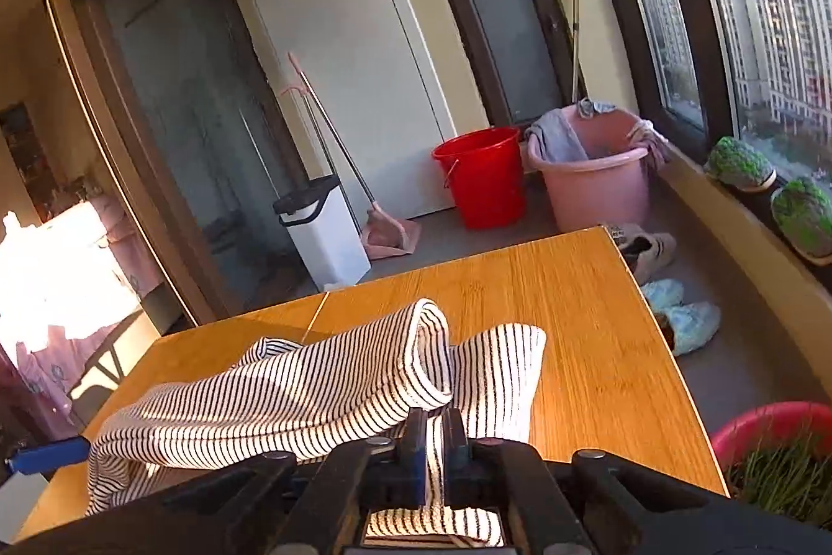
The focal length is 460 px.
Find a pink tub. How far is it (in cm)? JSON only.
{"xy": [596, 190], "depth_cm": 127.4}
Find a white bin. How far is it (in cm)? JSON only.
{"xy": [316, 218], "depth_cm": 152.0}
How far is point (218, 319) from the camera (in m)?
1.365
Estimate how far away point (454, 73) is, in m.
1.719
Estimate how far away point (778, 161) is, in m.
0.809
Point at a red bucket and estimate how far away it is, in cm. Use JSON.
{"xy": [482, 162], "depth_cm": 155.6}
